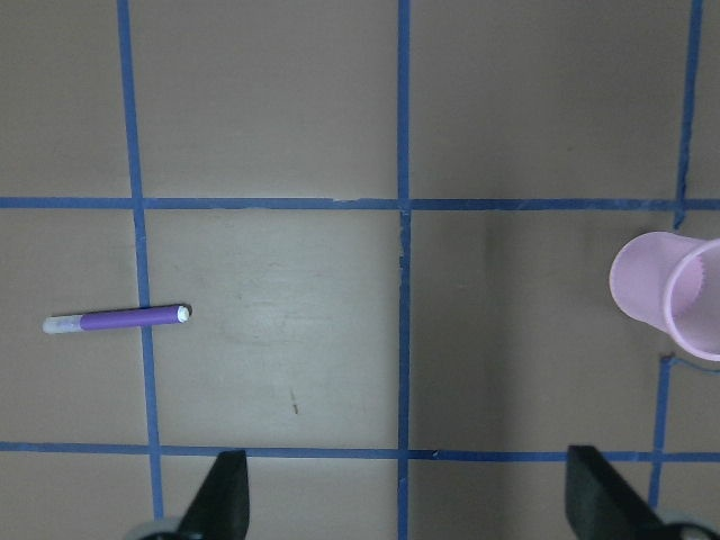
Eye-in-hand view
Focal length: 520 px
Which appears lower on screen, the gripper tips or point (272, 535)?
point (272, 535)
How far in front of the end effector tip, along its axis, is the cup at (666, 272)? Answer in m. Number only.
0.22
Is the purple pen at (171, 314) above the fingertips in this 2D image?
yes
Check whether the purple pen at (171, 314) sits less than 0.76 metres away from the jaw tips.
yes
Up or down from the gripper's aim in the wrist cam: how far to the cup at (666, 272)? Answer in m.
up by 0.03
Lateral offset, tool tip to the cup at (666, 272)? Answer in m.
right by 0.21
